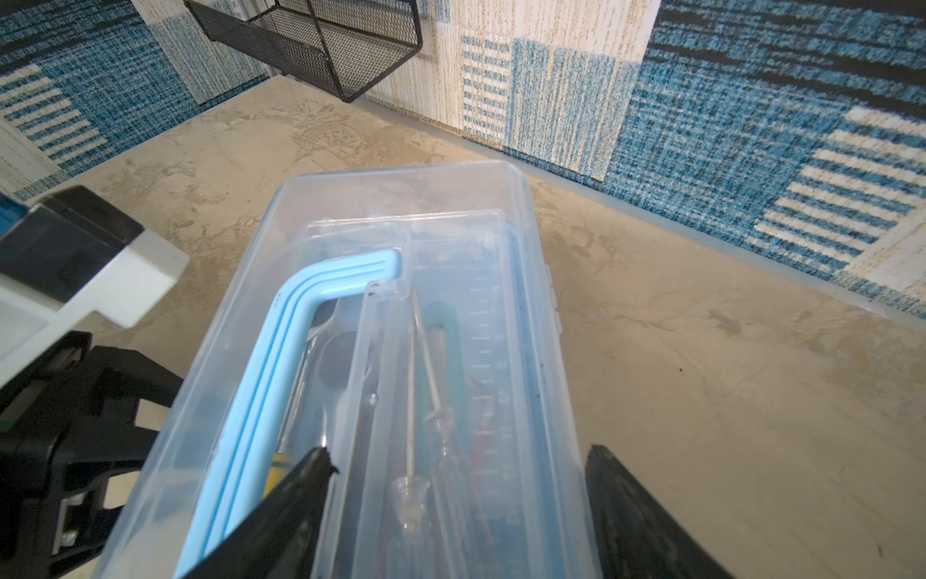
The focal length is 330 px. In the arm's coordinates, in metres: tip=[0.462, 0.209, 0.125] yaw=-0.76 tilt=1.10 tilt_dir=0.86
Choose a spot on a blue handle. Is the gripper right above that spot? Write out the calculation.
Blue handle: pixel (335, 278)
Where the gripper would land: (474, 506)
Error right in the picture ≈ -0.057 m
Error up in the picture ≈ 0.079 m
Picture right, in the arm's axes = (cos(yaw), sin(yaw)) = (cos(-0.76), sin(-0.76)) = (0.725, -0.689)
Picture up, in the arm's axes = (-sin(yaw), cos(yaw)) = (0.689, 0.725)
Move = error right × picture right + error up × picture up = -0.057 × (0.725, -0.689) + 0.079 × (0.689, 0.725) = (0.013, 0.097) m
New position = tip + move = (0.462, 0.209) + (0.013, 0.097) = (0.475, 0.306) m
Distance to move = √(0.013² + 0.097²) = 0.098 m
Lined up (within 0.02 m)? 0.098 ≥ 0.02, so no
